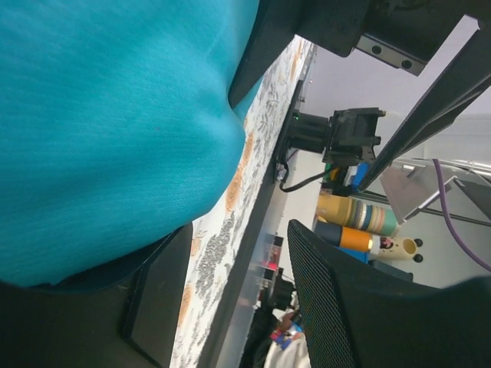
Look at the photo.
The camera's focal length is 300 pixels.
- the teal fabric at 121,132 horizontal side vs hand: left
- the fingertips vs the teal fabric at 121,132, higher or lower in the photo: lower
